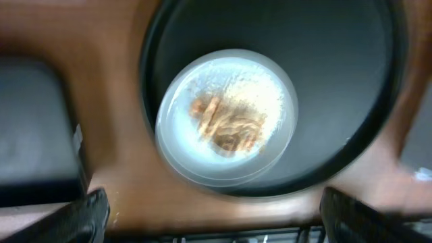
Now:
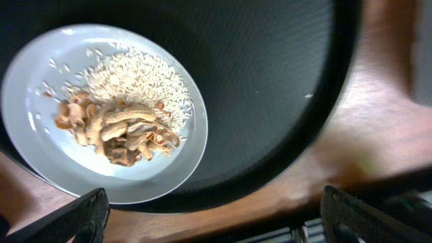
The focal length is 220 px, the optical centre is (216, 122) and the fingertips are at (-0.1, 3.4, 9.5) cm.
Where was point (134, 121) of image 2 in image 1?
[245, 127]
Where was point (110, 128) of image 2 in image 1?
[228, 129]
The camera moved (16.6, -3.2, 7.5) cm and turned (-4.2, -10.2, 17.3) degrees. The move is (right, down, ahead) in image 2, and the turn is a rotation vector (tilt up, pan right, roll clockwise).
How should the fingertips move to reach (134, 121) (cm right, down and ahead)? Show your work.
In image 1: (245, 127)
Lens distortion: small
With the camera's turn undone = (245, 127) rotated by (4.2, 10.2, -17.3) degrees = (283, 96)
Shift in x = 283 − 134 = 149 px
Pixels from centre = 283 − 216 = 67 px
Depth = (focal length × move right − pixels from centre × move ahead) ÷ shift = (220 × 16.6 − 67 × 7.5) ÷ 149 = (3652 − 502.5) ÷ 149 = 3149.5 ÷ 149 = 21.1 cm
Right of the camera = (x − centre x) × depth ÷ focal length = (134 − 216) × 21.1 ÷ 220 = -7.9 cm
Down from the camera = (y − centre y) × depth ÷ focal length = (121 − 122) × 21.1 ÷ 220 = -0.1 cm
Offset = (right, down, depth) − fingertips = (-7.9, -0.1, 21.1) − (-0.1, 3.4, 9.5) = (-7.8, -3.5, 11.6) cm
Is that point where the fingertips would close? no
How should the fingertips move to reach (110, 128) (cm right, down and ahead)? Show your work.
In image 1: (228, 129)
Lens distortion: small
With the camera's turn undone = (228, 129) rotated by (4.2, 10.2, -17.3) degrees = (267, 103)
Shift in x = 267 − 110 = 157 px
Pixels from centre = 267 − 216 = 51 px
Depth = (focal length × move right − pixels from centre × move ahead) ÷ shift = (220 × 16.6 − 51 × 7.5) ÷ 157 = (3652 − 382.5) ÷ 157 = 3269.5 ÷ 157 = 20.8 cm
Right of the camera = (x − centre x) × depth ÷ focal length = (110 − 216) × 20.8 ÷ 220 = -10.0 cm
Down from the camera = (y − centre y) × depth ÷ focal length = (128 − 122) × 20.8 ÷ 220 = 0.6 cm
Offset = (right, down, depth) − fingertips = (-10.0, 0.6, 20.8) − (-0.1, 3.4, 9.5) = (-9.9, -2.8, 11.3) cm
Is that point where the fingertips would close? no
